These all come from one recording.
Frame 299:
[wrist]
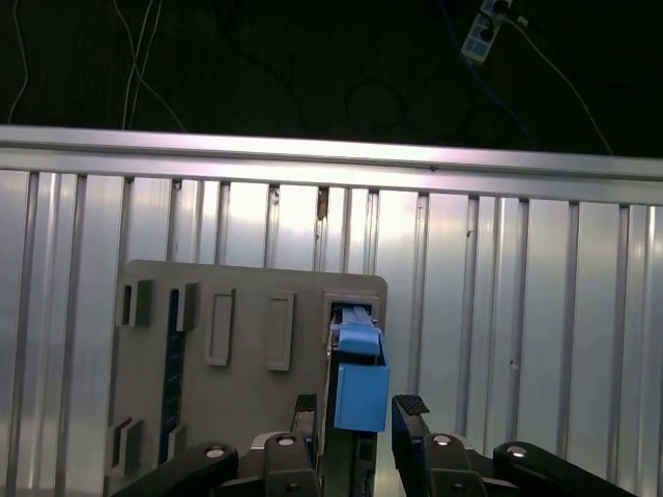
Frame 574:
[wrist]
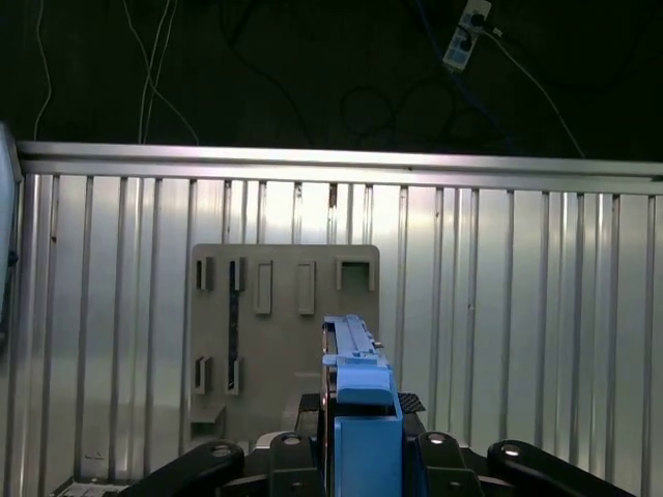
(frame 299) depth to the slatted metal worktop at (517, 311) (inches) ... 13
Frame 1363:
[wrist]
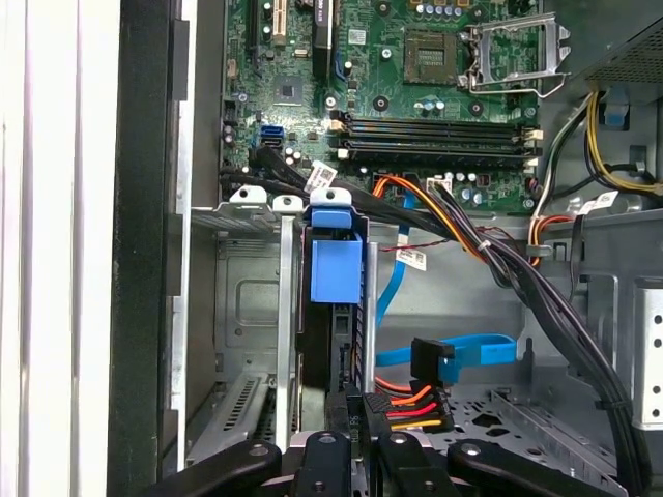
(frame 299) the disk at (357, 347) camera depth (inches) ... 7
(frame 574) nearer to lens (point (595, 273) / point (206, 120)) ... point (595, 273)
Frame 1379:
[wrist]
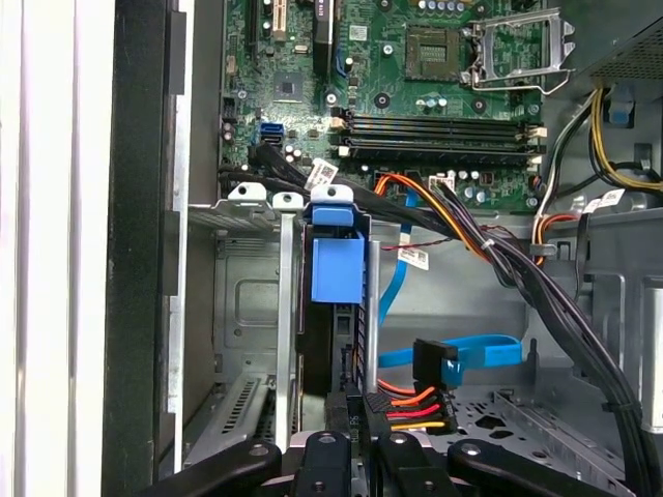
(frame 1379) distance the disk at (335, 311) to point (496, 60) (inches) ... 10
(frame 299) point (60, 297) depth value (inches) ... 13
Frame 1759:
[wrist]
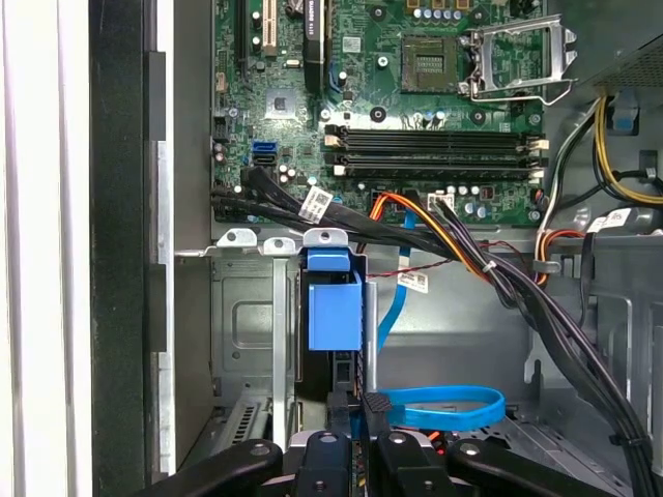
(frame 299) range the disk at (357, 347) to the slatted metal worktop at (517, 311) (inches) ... 8
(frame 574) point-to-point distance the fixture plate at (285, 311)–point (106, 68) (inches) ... 51
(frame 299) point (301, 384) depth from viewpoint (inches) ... 12
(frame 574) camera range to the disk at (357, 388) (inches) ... 5
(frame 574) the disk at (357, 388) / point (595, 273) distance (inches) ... 17
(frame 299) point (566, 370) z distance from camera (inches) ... 13
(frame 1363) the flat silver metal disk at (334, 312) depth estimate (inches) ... 7
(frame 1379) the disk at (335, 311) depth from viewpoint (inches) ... 7
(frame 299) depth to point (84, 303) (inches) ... 13
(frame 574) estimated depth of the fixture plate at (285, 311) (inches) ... 18
